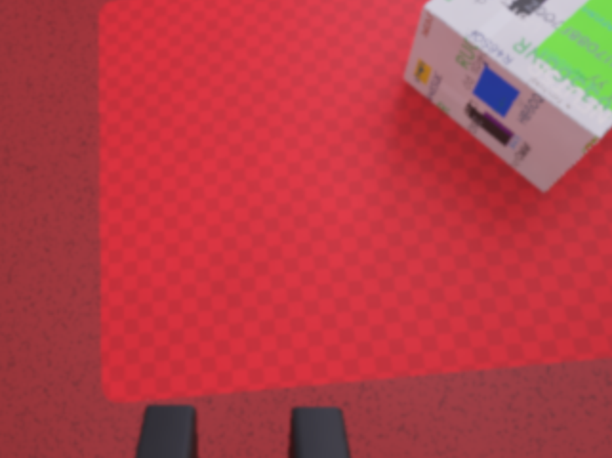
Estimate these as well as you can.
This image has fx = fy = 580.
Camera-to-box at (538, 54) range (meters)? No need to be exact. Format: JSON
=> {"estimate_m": 0.37}
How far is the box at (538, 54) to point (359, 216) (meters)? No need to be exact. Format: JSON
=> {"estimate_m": 0.15}
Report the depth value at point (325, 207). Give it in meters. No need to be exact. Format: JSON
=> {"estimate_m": 0.42}
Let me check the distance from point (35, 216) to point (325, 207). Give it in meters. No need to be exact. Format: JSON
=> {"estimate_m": 0.22}
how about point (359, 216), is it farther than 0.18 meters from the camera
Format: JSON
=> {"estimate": true}
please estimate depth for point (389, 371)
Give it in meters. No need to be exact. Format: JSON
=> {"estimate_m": 0.39}
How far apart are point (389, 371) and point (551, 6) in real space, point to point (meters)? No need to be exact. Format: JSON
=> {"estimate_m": 0.25}
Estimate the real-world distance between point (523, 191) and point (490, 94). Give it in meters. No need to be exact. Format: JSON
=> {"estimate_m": 0.08}
